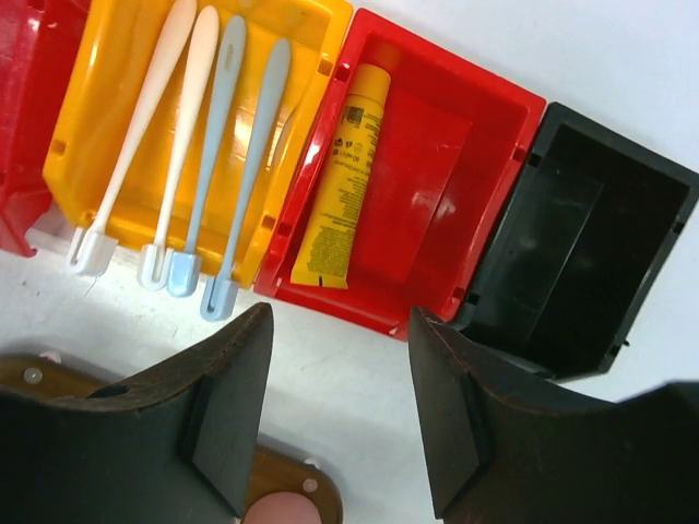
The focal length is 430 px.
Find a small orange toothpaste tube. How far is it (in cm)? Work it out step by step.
Pixel: (321, 264)
Opposite edges: (318, 285), (365, 65)
Size in the image = sqrt((365 - 318)**2 + (285 - 65)**2) = 225 px
True size ~ 14.6 cm
Distance from the camera = focal length * true size / size in the image = 430 * 14.6 / 225 = 27.9 cm
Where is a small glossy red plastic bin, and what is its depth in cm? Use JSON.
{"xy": [460, 124], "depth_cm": 31.6}
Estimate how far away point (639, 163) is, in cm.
26.1
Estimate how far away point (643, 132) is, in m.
0.339
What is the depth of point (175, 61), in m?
0.269
